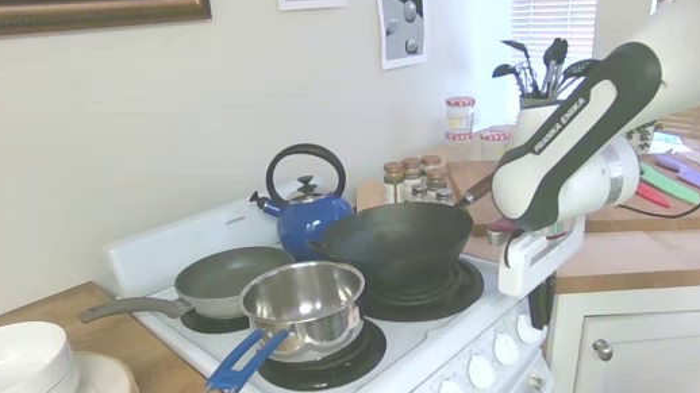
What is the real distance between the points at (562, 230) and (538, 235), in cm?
3.3
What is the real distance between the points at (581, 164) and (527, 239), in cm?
21.1
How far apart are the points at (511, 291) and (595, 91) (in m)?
0.317
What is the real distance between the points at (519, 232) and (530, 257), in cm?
3.7
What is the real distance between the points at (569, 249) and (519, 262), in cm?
14.8
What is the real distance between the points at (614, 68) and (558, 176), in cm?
12.1
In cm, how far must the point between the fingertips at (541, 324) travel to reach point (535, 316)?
2.2
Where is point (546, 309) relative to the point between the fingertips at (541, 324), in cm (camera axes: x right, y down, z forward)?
0.0, -2.7, -2.4
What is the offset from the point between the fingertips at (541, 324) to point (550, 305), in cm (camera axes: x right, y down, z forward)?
0.9, -3.2, -1.6
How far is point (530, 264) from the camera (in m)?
0.735
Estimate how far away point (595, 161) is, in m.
0.608
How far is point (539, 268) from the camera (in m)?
0.752
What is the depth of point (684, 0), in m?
0.442
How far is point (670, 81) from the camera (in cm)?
45.4
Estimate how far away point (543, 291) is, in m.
0.792
